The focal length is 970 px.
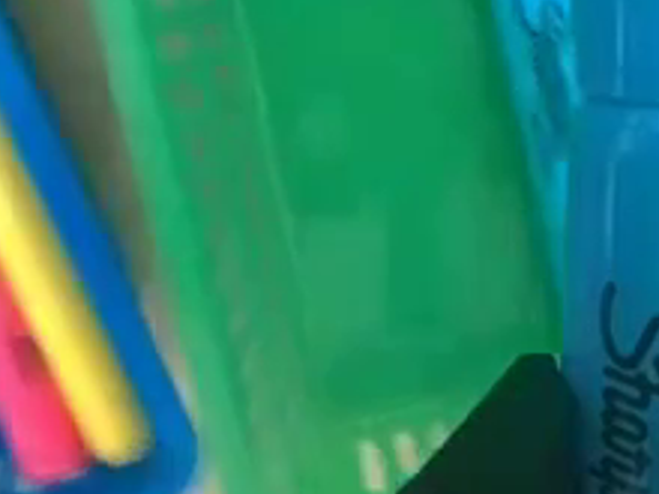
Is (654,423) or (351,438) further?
(351,438)

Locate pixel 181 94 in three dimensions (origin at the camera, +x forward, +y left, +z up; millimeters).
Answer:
(138, 19, 21)

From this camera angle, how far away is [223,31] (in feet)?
0.55

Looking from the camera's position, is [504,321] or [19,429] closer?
[19,429]

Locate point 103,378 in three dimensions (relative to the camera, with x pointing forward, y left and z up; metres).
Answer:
(0.145, 0.030, -0.018)

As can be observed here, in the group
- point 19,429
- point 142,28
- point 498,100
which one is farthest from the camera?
point 498,100

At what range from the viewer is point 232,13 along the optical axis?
0.18 meters

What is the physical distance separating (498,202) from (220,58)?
0.06 m

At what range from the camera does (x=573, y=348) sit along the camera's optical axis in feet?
0.29

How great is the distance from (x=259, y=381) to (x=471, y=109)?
6.7 centimetres

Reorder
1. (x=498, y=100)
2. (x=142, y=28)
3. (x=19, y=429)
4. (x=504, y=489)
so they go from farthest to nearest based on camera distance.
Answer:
(x=498, y=100) > (x=19, y=429) > (x=142, y=28) > (x=504, y=489)

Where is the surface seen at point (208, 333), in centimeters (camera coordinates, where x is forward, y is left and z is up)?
(13.7, 1.5, -1.2)

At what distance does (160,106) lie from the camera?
129 mm

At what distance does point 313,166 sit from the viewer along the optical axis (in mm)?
186

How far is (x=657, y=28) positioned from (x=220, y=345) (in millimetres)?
79

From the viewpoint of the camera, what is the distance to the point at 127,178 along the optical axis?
0.611 ft

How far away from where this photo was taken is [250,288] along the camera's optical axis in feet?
0.52

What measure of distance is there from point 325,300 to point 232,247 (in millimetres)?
44

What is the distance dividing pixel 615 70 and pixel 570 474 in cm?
3.9

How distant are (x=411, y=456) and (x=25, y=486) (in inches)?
3.04

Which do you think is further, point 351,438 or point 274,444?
point 351,438

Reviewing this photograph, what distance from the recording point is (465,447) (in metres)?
0.08

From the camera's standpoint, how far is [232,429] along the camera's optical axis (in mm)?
140
